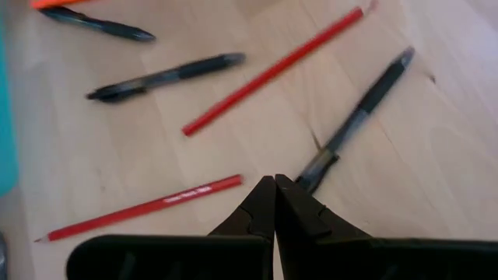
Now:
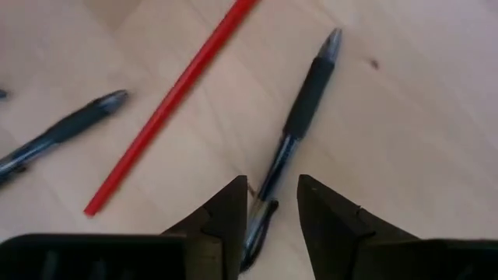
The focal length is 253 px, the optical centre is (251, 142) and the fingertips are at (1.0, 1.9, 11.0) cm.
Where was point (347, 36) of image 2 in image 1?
[416, 55]
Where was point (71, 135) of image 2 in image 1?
[193, 75]
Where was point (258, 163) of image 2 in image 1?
[328, 126]
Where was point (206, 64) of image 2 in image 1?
[308, 52]
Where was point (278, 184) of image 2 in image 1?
[342, 143]
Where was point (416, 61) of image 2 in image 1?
[464, 84]
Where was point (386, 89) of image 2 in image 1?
[438, 97]
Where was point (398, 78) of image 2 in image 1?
[448, 92]
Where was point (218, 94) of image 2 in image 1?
[311, 73]
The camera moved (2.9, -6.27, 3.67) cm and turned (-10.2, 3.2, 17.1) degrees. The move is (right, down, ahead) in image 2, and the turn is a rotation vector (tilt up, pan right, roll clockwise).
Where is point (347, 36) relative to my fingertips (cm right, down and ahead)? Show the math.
Same point in image 1: (416, 55)
Lens distortion: small
Corrected for the turn = (416, 55) rotated by (10.2, -3.2, -17.1) degrees = (370, -42)
Disparity in y = -42 - 36 = -78 px
Pixels from centre = -42 - 142 = -184 px
Depth = (focal length × move down - pixels from centre × move ahead) / disparity = (253 × (-6.27) - (-184) × 3.67) / (-78) = (-1586.31 - (-675.28)) / (-78) = -911.03 / (-78) = 11.7 cm
Right of the camera = (x - centre x) × depth / focal length = (347 - 251) × 11.7 / 253 = 4.4 cm
Down from the camera = (y - centre y) × depth / focal length = (36 - 142) × 11.7 / 253 = -4.9 cm
From the fingertips = (right, down, depth) - fingertips = (4.4, -4.9, 11.7) - (1.0, 1.9, 11.0) = (3.4, -6.8, 0.7) cm
Between the fingers? no
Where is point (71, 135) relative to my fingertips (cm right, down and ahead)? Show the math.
Same point in image 1: (193, 75)
Lens distortion: small
Corrected for the turn = (193, 75) rotated by (10.2, -3.2, -17.1) degrees = (149, 47)
Disparity in y = 47 - 135 = -88 px
Pixels from centre = 47 - 142 = -95 px
Depth = (focal length × move down - pixels from centre × move ahead) / disparity = (253 × (-6.27) - (-95) × 3.67) / (-88) = (-1586.31 - (-348.65)) / (-88) = -1237.66 / (-88) = 14.1 cm
Right of the camera = (x - centre x) × depth / focal length = (71 - 251) × 14.1 / 253 = -10.0 cm
Down from the camera = (y - centre y) × depth / focal length = (135 - 142) × 14.1 / 253 = -0.4 cm
From the fingertips = (right, down, depth) - fingertips = (-10.0, -0.4, 14.1) - (1.0, 1.9, 11.0) = (-11.0, -2.3, 3.1) cm
Between the fingers? no
